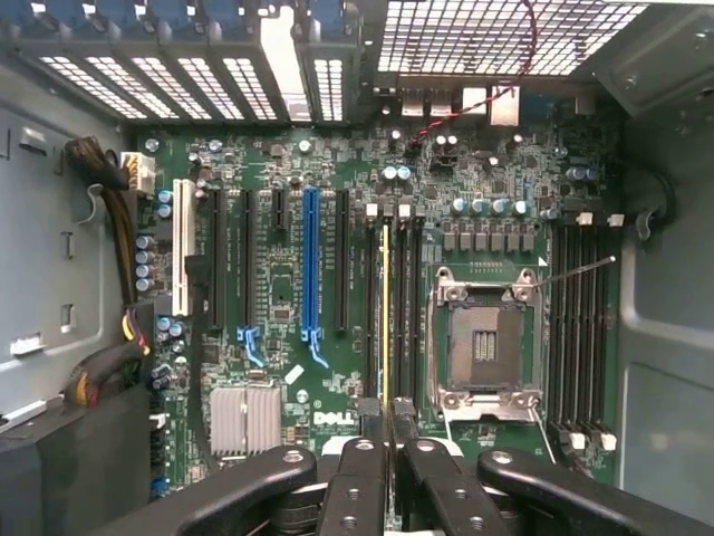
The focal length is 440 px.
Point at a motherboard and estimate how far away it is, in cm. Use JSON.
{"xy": [286, 211], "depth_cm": 28.5}
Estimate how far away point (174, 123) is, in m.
0.286
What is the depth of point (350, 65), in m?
0.200
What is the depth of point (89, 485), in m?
0.207
